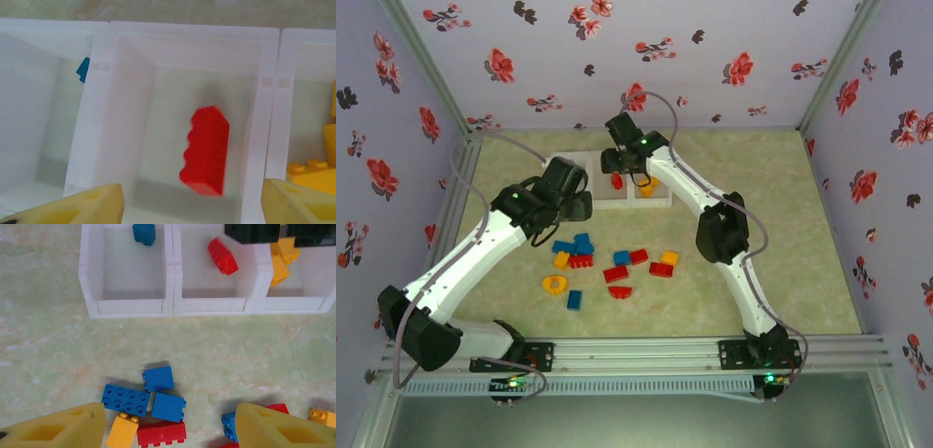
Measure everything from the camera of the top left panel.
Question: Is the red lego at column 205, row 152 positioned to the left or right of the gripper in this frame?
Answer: right

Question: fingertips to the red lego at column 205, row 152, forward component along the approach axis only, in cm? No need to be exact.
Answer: 6 centimeters

